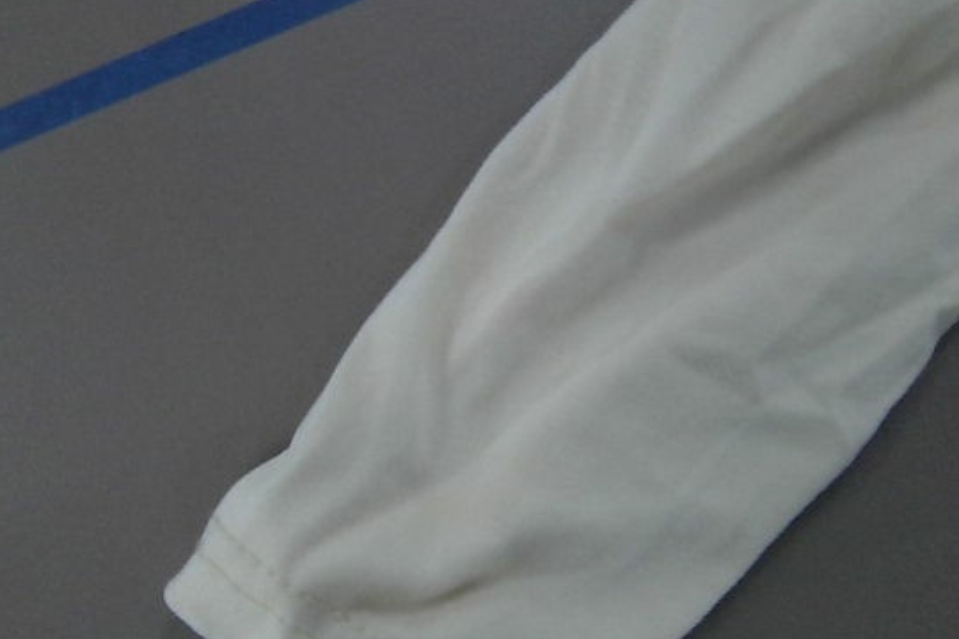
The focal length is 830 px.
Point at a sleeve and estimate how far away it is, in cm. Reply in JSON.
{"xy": [682, 291], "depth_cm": 16.6}
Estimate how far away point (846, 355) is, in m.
0.164
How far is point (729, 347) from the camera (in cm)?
16.3
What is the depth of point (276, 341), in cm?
17.5
